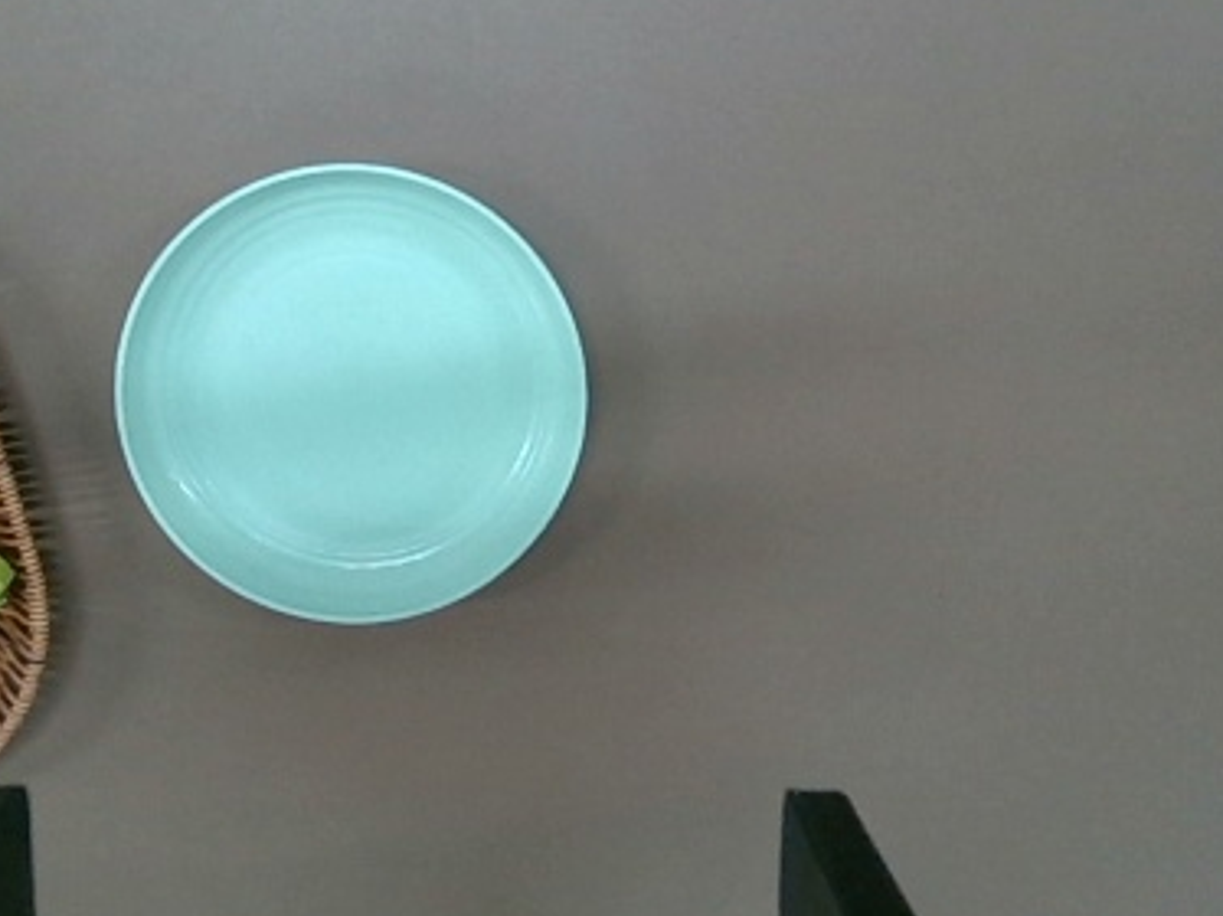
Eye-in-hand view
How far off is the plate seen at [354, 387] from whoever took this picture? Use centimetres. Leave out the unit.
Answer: 54.8
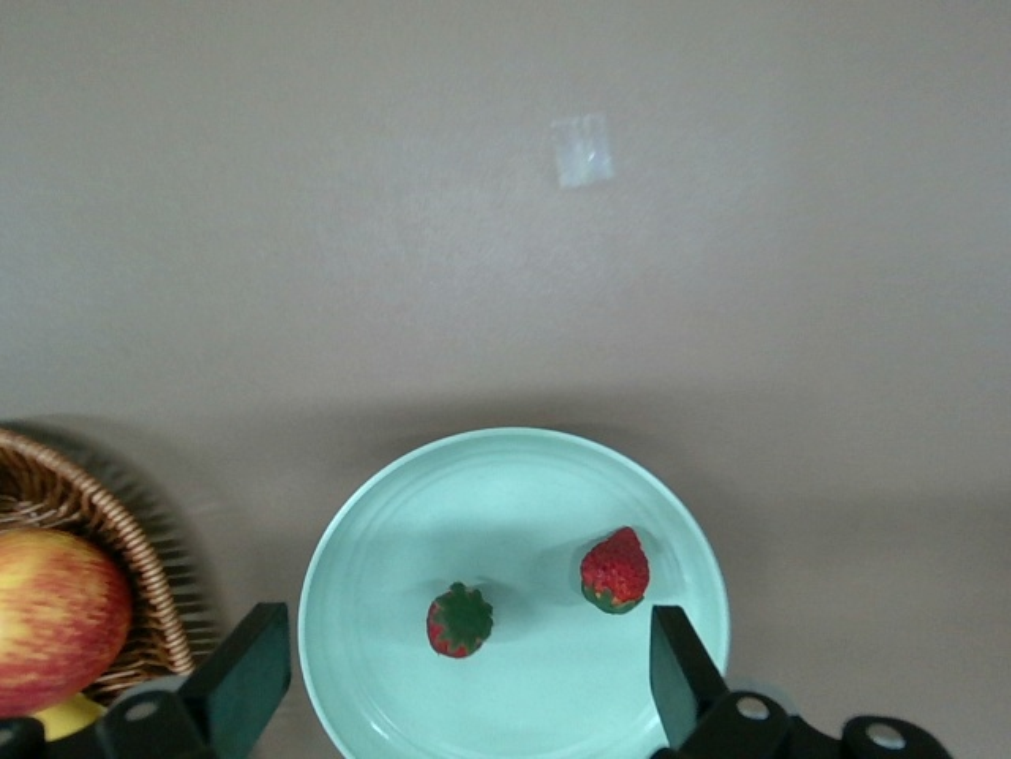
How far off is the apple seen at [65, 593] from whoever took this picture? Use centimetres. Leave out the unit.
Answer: 24.4
